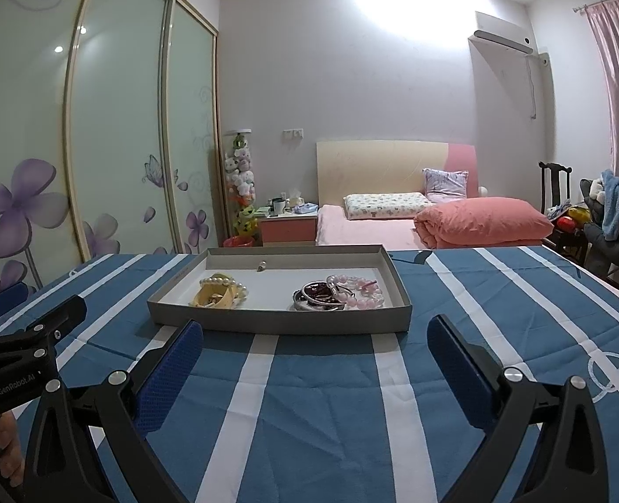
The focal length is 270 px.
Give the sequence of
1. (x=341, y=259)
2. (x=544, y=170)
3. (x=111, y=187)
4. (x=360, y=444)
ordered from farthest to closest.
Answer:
(x=544, y=170)
(x=111, y=187)
(x=341, y=259)
(x=360, y=444)

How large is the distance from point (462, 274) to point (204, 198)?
2010 millimetres

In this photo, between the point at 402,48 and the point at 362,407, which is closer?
the point at 362,407

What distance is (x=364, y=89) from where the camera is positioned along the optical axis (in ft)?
6.548

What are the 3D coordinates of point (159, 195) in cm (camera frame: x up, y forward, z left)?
(33.4, 144.8, 91.3)

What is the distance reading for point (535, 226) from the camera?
99.8cm

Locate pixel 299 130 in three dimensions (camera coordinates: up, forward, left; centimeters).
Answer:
(103.2, 216.3, 8.7)

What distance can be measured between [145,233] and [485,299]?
5.054 ft

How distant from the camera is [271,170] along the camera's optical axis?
2.292m

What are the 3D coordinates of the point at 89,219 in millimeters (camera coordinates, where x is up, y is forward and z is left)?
(125, 877, 952)

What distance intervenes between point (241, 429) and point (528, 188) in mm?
3132

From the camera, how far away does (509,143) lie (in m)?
1.983

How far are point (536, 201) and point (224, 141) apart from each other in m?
3.234

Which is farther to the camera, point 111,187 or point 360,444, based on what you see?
point 111,187

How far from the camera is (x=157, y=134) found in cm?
135.7

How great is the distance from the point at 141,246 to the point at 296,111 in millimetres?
1648

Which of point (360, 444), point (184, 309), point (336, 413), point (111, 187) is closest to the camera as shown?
point (360, 444)

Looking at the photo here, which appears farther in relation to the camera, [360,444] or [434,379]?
[434,379]

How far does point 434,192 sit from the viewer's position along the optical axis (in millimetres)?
2057

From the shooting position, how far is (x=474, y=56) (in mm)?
1735

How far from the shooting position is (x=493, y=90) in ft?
6.009

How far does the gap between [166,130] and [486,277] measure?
1.744 metres

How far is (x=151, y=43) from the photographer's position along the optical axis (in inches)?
41.69
